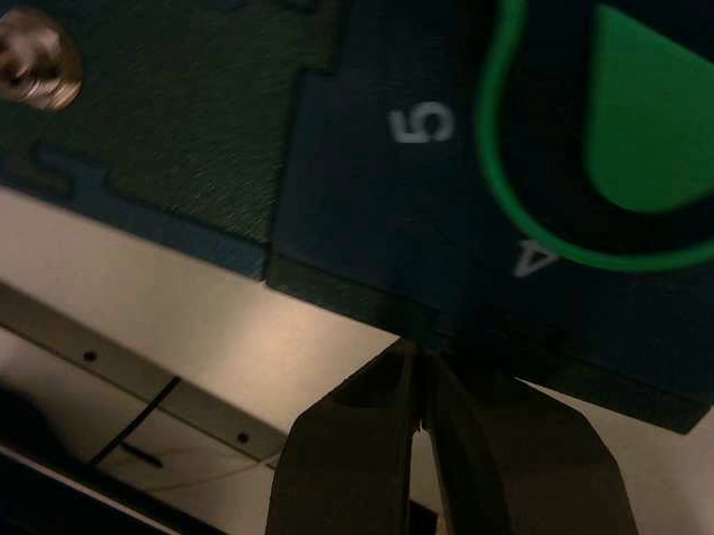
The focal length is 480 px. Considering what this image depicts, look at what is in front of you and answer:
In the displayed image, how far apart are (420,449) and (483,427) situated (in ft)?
0.581

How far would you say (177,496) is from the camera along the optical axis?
453 millimetres

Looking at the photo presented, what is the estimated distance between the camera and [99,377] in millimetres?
397

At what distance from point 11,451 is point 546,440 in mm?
346

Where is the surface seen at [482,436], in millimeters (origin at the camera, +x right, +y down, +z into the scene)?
(21, 28, 76)

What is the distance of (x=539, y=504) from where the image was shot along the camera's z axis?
0.221ft

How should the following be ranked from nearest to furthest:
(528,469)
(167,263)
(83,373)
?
(528,469) → (167,263) → (83,373)

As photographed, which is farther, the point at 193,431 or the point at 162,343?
the point at 193,431

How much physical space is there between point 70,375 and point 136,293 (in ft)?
0.715

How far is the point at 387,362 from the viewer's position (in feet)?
0.371

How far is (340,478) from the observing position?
0.230ft

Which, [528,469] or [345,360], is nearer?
[528,469]

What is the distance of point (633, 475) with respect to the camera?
22.0cm

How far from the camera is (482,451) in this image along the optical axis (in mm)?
75

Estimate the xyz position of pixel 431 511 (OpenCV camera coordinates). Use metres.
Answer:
(0.042, 0.138, 0.266)

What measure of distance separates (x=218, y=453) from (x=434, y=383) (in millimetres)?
350

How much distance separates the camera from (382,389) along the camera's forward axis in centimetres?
9.7

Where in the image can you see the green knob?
(664, 124)
